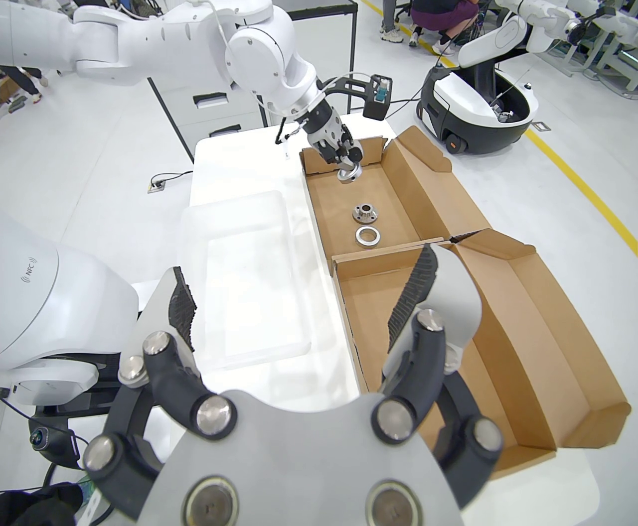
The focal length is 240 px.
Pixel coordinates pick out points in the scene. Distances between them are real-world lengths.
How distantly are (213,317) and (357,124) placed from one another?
2.229ft

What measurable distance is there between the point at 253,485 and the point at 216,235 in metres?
0.54

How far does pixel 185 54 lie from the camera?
30.3 cm

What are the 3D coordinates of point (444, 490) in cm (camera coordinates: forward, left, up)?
(4.8, -3.0, -5.1)

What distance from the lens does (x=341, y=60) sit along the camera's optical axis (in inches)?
33.77

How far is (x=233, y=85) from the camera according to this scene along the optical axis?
0.34 metres

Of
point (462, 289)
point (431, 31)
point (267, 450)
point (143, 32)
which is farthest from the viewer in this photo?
point (431, 31)

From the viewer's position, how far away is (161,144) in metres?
1.89

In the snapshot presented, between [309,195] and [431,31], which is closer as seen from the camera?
[309,195]

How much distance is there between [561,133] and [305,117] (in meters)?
2.48

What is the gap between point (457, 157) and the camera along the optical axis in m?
1.62

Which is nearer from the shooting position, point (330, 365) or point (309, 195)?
point (330, 365)

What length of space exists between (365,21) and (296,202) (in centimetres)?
405.5

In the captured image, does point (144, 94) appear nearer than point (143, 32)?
No

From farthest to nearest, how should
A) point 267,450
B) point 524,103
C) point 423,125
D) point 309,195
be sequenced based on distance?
1. point 423,125
2. point 524,103
3. point 309,195
4. point 267,450

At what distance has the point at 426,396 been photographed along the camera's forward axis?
61mm

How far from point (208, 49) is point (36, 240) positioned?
388mm

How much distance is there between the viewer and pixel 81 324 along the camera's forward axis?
37.3cm

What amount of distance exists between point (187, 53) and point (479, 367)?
61.8cm

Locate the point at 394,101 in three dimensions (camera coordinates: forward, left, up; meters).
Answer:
(2.015, -0.752, 1.317)

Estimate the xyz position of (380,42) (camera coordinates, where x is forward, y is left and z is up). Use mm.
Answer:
(2700, -876, 2497)

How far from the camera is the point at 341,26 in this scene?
0.77 meters

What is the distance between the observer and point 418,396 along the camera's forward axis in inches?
2.39
